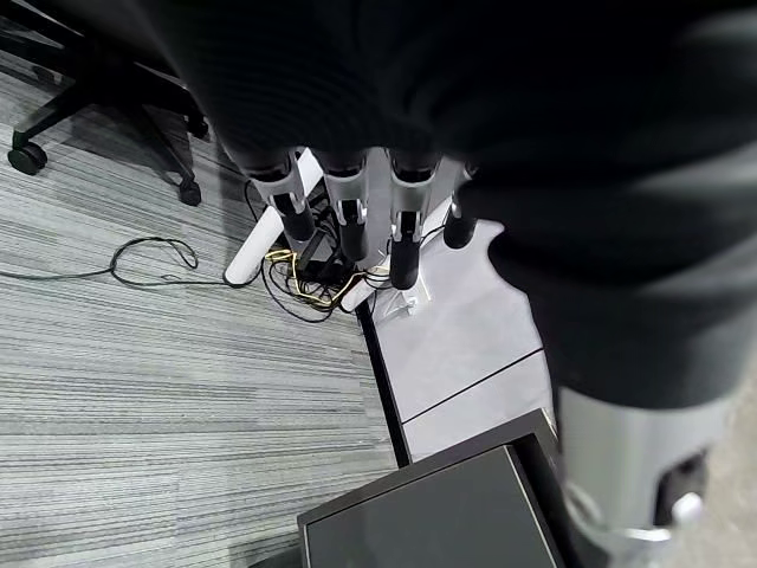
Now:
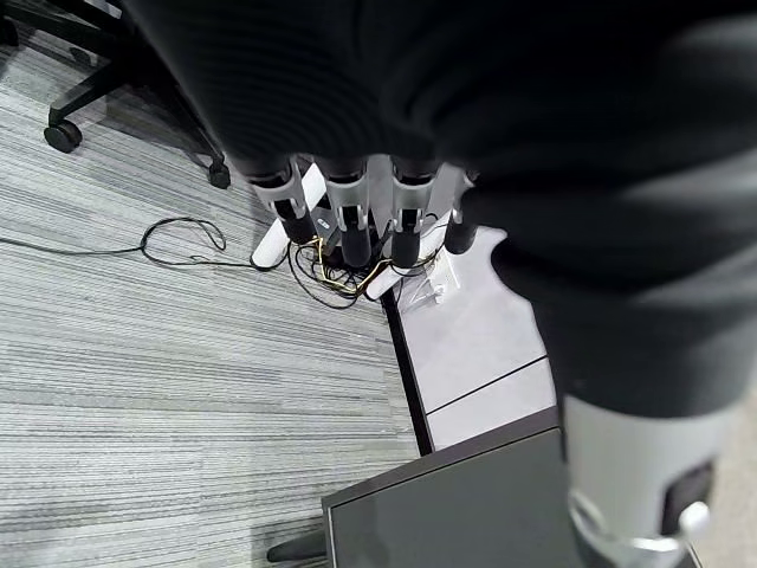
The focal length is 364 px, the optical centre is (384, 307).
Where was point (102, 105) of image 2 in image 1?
[67, 125]
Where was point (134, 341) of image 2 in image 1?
[105, 365]
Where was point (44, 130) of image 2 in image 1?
[8, 153]
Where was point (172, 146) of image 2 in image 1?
[140, 164]
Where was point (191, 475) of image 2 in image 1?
[166, 497]
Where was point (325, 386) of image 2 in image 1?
[302, 400]
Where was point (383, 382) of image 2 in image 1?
[360, 394]
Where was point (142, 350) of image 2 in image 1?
[114, 374]
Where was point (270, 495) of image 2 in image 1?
[247, 513]
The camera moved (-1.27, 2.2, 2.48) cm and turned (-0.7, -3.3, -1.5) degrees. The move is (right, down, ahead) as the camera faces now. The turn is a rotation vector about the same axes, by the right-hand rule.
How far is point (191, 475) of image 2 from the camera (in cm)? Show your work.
In image 1: (166, 497)
Lens distortion: small
Corrected for the turn = (166, 497) rotated by (0.7, 3.3, 1.5) degrees = (190, 480)
Parallax in y = 480 - 475 = 5 px, too small to triangulate
Estimated depth ~ 59.4 cm
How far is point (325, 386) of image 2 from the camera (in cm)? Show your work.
In image 1: (302, 400)
Lens distortion: small
Corrected for the turn = (302, 400) rotated by (0.7, 3.3, 1.5) degrees = (322, 392)
Parallax in y = 392 - 386 = 6 px, too small to triangulate
Estimated depth ~ 85.9 cm
